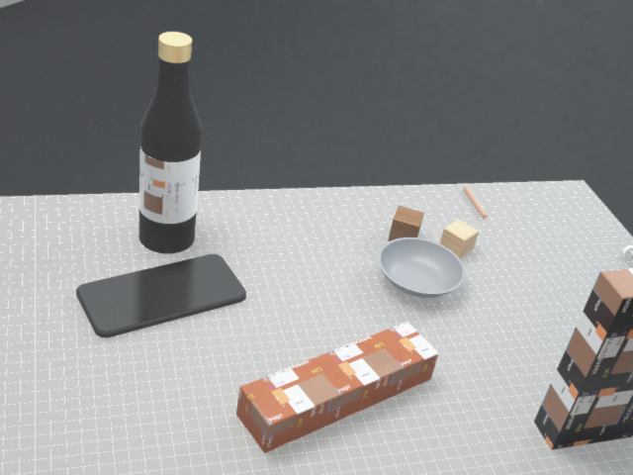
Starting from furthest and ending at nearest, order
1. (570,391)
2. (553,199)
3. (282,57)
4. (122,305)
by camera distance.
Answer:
1. (282,57)
2. (553,199)
3. (122,305)
4. (570,391)

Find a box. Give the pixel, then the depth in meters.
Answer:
(334, 385), 0.730 meters

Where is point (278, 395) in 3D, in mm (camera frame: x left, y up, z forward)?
(32, -133, 712)

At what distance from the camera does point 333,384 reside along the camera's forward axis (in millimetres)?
731

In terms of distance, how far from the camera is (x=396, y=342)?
78.4 cm

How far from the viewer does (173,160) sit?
0.83m

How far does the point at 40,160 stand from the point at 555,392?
6.174 ft

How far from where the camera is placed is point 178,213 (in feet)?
2.85

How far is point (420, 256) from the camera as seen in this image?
94.1 centimetres

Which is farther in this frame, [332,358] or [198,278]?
[198,278]

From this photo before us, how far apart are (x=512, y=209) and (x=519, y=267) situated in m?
0.12

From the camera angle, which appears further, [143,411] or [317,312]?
[317,312]

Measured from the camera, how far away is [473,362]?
0.83 metres

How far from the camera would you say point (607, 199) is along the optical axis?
2.58 m

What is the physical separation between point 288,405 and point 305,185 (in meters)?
1.73

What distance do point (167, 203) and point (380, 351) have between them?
0.27 m

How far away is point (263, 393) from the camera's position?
0.71 meters

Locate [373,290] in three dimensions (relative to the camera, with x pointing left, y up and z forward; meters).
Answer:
(-0.060, -0.056, 0.897)
